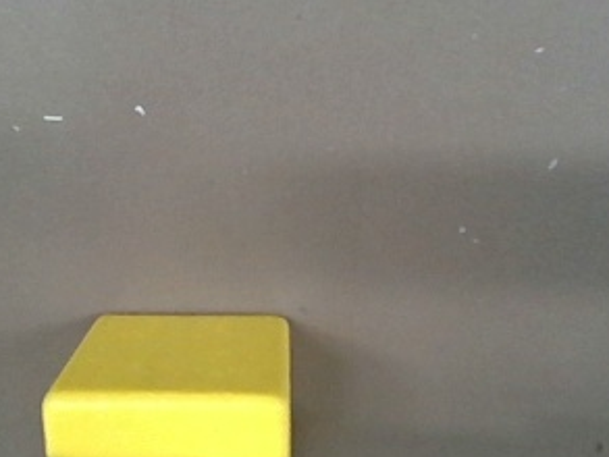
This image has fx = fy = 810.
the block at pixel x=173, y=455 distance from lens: 16.4 centimetres
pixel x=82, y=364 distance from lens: 17.8 centimetres
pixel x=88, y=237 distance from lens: 20.0 centimetres
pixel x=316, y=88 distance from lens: 19.2 centimetres
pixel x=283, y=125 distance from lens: 19.4 centimetres
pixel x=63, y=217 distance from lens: 19.9 centimetres
